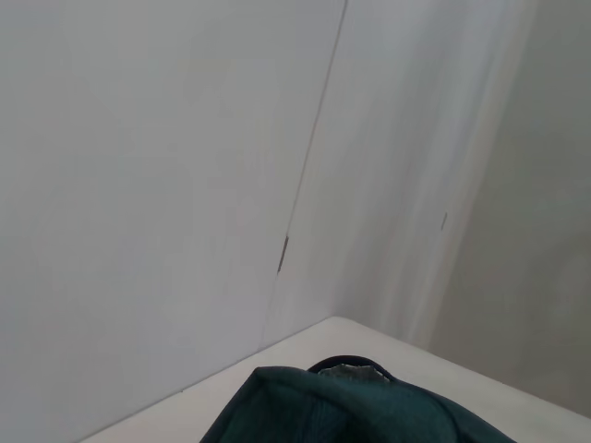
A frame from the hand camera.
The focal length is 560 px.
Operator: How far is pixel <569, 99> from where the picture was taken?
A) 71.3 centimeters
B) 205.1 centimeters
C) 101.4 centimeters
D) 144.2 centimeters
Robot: D
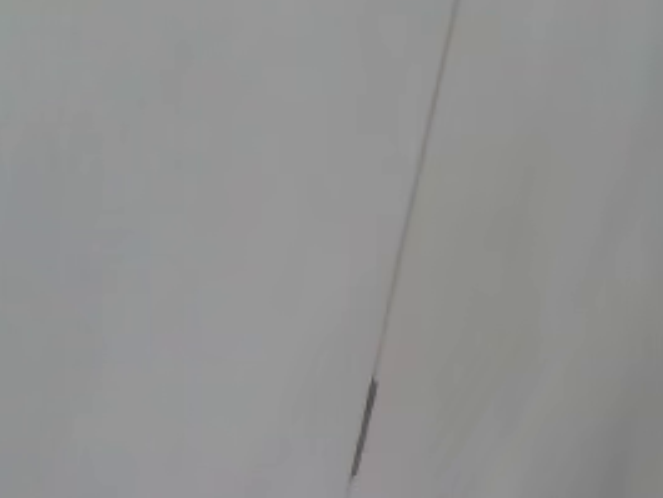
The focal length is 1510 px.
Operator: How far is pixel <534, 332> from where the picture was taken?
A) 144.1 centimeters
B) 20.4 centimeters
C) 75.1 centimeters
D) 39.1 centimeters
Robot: C
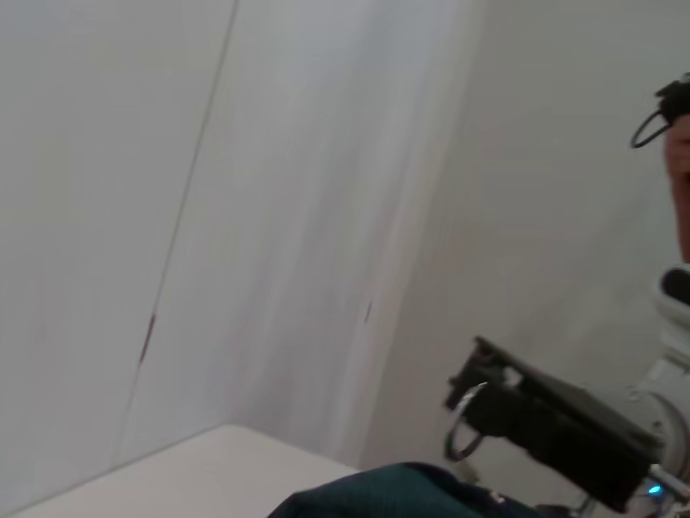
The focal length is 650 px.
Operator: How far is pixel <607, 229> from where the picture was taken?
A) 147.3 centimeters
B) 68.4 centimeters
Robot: A
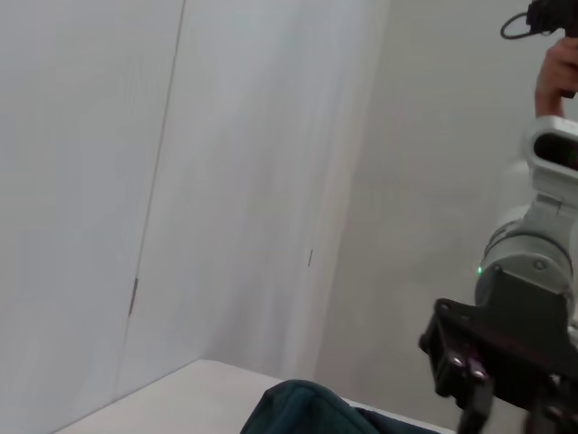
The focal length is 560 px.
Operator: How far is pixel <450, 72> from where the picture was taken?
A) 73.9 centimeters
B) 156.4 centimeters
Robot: B
